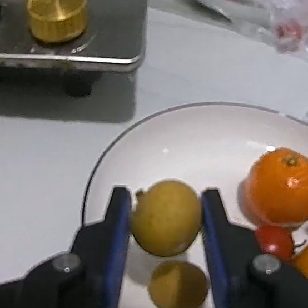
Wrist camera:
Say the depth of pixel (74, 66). Its depth is about 19.8 cm.
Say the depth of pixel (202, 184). Its depth is about 20.7 cm.
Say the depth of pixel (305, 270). Its depth is about 13.5 cm.
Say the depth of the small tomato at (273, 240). Its depth is about 15.1 cm.
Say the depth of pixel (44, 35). Its depth is about 18.9 cm.
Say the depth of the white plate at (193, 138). Its depth is about 21.8 cm.
